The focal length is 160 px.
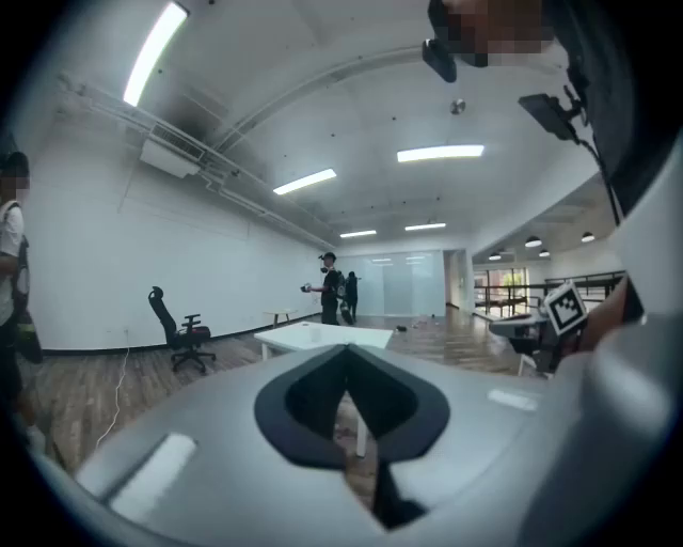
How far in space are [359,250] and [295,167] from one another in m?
3.603

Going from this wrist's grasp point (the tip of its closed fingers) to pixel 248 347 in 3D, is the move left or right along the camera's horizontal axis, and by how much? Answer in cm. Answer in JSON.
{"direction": "left", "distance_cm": 156.6}

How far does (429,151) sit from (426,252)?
3874 millimetres

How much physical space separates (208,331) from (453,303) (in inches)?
278.74

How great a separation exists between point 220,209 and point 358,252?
14.425ft

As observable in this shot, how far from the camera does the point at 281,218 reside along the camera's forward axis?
3386 millimetres

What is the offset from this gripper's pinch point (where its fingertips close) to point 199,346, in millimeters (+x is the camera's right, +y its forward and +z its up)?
(-1835, 1444, -911)

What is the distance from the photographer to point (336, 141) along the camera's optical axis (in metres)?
2.313

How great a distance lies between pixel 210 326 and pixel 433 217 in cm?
651.6

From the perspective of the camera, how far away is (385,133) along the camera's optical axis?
83.09 inches

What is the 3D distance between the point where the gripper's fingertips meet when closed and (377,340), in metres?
0.982

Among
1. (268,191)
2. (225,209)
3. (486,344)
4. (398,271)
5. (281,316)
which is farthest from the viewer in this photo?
(398,271)

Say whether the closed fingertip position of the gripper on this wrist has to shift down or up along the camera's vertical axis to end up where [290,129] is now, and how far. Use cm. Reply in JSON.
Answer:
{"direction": "up", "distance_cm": 225.4}

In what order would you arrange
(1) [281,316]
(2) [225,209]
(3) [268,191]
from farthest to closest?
1. (1) [281,316]
2. (3) [268,191]
3. (2) [225,209]

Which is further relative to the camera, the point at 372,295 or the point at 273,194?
the point at 372,295

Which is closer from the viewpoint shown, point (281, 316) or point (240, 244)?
point (240, 244)

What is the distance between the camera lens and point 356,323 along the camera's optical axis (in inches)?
174.56

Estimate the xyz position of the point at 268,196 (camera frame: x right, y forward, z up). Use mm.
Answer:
(-1775, 3477, 1785)

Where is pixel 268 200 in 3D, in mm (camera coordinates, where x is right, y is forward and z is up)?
(-1767, 3484, 1676)

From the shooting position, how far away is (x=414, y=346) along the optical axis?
248.5cm

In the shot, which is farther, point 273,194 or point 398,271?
point 398,271

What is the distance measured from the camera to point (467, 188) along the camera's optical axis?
3.273 m

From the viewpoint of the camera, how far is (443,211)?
4392 mm

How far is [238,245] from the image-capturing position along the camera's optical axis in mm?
2958

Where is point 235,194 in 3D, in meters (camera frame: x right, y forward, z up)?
(-1.840, 2.338, 1.300)

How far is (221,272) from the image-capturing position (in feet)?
8.553

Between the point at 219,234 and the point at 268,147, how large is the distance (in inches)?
70.91
